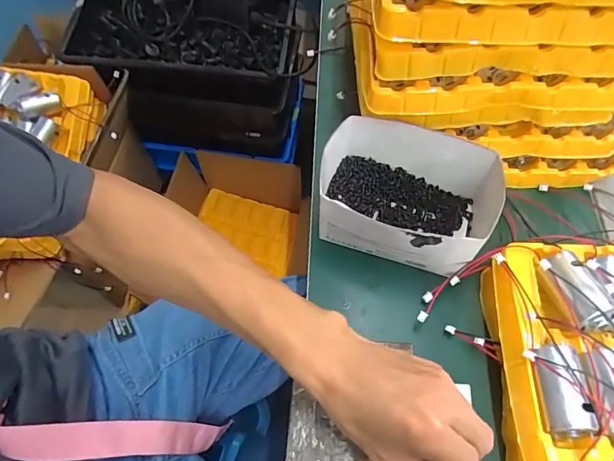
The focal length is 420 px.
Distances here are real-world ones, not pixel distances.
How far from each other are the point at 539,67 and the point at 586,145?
126 mm

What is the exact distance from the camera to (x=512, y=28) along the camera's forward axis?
29.2 cm

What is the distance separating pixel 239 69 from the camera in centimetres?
81.3

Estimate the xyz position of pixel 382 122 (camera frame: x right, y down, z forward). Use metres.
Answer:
(0.070, -0.097, 0.378)

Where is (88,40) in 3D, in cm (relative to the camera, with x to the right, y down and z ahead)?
(-41.2, -36.0, 85.6)

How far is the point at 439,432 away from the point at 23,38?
1.43 m

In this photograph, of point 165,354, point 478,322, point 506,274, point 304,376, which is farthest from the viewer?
point 165,354

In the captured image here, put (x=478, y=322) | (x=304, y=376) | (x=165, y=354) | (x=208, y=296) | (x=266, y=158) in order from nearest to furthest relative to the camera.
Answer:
(x=304, y=376)
(x=208, y=296)
(x=478, y=322)
(x=165, y=354)
(x=266, y=158)

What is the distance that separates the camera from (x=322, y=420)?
32.2 cm

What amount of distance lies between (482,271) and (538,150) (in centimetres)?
13.5

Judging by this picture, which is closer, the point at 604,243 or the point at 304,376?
the point at 304,376

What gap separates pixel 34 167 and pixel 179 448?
31.5 centimetres

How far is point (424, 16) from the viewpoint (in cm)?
28.8

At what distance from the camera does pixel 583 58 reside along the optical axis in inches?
12.29

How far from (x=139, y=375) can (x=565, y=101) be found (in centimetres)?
50.6

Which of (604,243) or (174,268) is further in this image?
(604,243)

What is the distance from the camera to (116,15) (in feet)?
2.89

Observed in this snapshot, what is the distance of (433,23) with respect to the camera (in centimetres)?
29.1

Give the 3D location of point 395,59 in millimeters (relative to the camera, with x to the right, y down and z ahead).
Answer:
(70, -132, 326)

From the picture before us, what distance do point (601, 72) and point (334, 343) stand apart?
30.4 cm

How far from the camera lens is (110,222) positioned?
0.31m

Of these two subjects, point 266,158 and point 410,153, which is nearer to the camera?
point 410,153

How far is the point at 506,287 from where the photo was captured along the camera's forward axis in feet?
1.08
